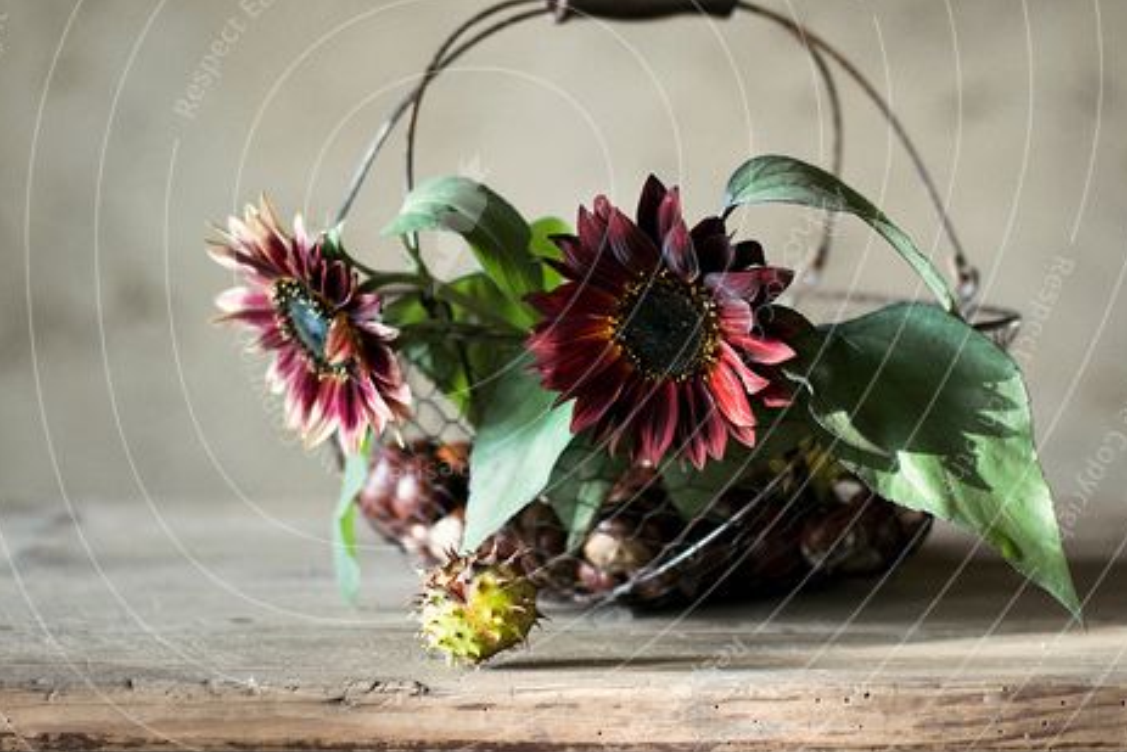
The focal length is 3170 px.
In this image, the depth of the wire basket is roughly one hundred forty-four centimetres.
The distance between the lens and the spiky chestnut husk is one hundred thirty-four centimetres.
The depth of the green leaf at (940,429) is one hundred thirty-seven centimetres.
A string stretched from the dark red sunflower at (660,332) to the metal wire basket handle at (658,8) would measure twenty-five centimetres.
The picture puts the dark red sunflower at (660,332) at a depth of one hundred thirty-six centimetres.
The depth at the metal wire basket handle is one hundred fifty-five centimetres.
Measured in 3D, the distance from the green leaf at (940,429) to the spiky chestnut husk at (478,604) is twenty-one centimetres.
